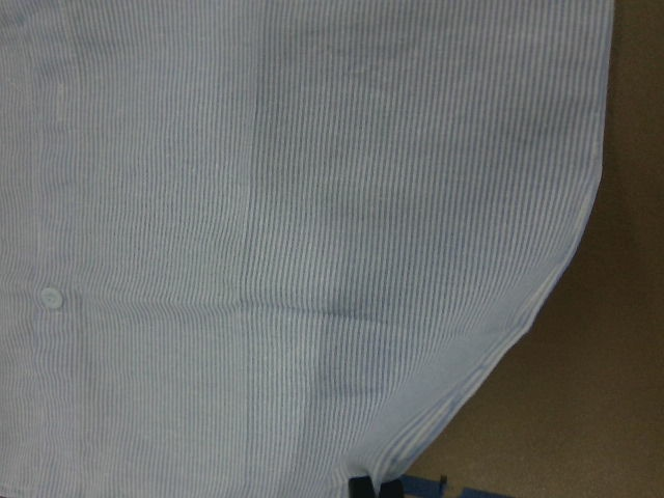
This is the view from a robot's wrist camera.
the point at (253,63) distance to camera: 0.228 m
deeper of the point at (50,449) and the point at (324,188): The point at (50,449)
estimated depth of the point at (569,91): 0.200 m
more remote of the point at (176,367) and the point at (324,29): The point at (176,367)
